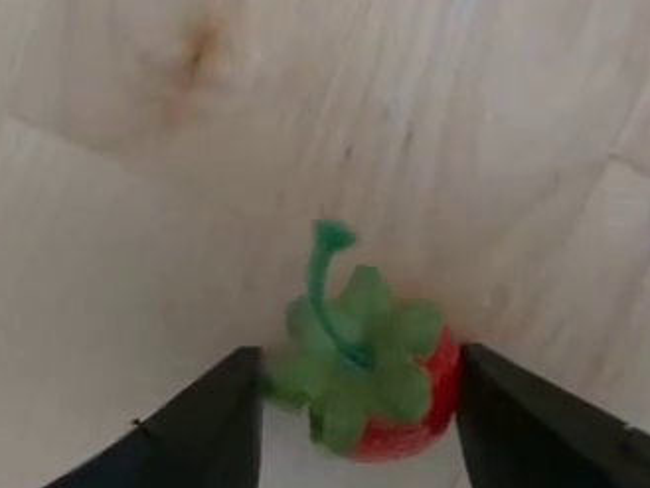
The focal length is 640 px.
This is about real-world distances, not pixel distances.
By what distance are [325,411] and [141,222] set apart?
4.3cm

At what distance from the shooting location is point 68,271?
10.6 cm

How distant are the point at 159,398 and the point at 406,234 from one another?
0.051 meters

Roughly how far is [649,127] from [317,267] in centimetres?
5.9

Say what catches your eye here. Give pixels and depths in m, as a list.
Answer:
- green stalk (366, 378): 0.101 m

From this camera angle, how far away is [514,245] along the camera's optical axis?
0.355 ft

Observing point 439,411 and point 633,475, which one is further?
point 439,411

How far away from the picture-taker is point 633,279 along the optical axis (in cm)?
10.9

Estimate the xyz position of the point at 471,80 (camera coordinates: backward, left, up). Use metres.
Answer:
(-0.105, -0.023, 0.026)

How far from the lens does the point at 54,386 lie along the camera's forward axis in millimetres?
109

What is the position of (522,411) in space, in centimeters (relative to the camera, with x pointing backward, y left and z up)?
(-7.9, -2.4, -2.1)

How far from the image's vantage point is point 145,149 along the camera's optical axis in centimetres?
10.5

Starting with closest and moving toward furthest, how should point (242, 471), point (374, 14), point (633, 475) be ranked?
point (633, 475)
point (242, 471)
point (374, 14)

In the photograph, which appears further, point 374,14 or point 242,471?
point 374,14

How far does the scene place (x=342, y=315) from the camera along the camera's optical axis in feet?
0.344

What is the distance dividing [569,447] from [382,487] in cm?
5.1

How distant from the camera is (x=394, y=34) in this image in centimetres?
10.4

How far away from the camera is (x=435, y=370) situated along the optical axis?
102mm
